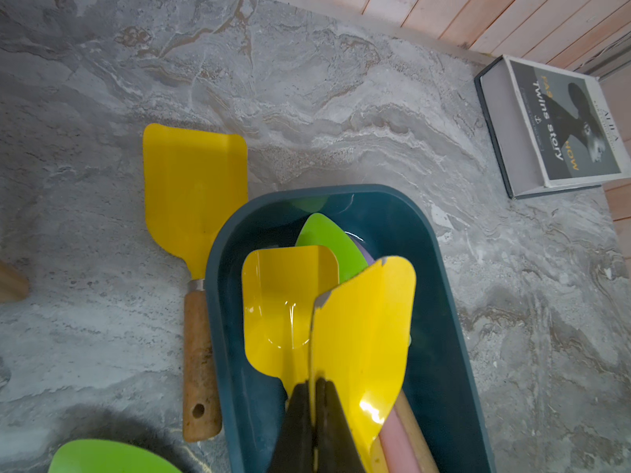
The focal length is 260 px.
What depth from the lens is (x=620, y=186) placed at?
0.487 metres

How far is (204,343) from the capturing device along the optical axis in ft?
0.518

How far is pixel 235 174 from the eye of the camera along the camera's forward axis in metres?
0.195

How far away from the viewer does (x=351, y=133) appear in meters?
0.268

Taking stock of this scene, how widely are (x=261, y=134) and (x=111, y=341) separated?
0.576ft

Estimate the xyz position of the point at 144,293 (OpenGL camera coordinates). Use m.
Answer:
(-0.111, -0.035, -0.171)

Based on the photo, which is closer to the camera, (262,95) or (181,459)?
(181,459)

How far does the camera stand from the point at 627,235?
484mm

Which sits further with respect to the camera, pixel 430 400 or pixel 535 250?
pixel 535 250

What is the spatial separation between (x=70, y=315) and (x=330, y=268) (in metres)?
0.158

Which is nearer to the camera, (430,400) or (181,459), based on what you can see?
(181,459)

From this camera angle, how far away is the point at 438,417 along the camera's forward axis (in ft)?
0.675

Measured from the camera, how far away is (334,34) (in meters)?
0.285

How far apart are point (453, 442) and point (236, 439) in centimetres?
16.8

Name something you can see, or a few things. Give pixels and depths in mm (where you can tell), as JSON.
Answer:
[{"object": "big yellow shovel", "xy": [363, 327]}, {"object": "storage box", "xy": [433, 286], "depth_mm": 200}]

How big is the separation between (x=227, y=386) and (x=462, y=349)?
158mm

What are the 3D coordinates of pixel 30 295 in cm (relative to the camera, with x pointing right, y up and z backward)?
(-16.3, -3.1, -14.9)

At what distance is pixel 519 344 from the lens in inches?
12.03
